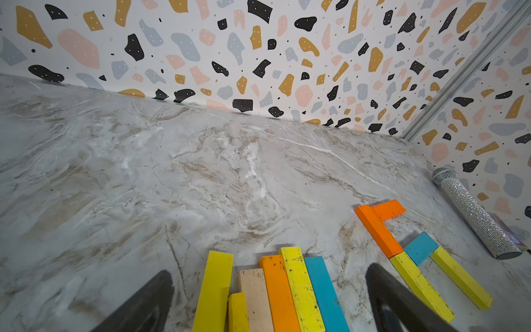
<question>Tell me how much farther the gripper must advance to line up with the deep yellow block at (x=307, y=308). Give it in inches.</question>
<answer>Looks like 2.3 in.</answer>
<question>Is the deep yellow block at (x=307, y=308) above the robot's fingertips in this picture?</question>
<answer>No.</answer>
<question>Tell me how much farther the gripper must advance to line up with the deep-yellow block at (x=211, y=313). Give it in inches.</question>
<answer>Looks like 1.6 in.</answer>
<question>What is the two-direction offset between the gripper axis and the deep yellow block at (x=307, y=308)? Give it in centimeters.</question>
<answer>Go 5.0 cm to the right and 13.3 cm down.</answer>
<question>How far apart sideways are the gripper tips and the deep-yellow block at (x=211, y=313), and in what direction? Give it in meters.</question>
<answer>Best guess: 0.050 m to the left.</answer>
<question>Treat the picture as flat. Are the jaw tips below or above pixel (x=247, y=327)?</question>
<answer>The jaw tips appear above pixel (x=247, y=327) in the picture.</answer>
